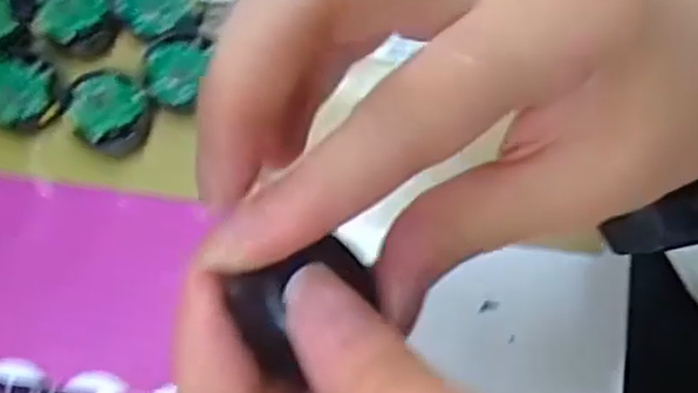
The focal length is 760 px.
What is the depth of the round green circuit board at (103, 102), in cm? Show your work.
Edges: (68, 106), (149, 106)
Actual size ≈ 2.9 cm
Apparent size = 149 - 68 = 81 px
Depth = focal length · actual size / apparent size = 760 · 2.9 / 81 = 27.2 cm
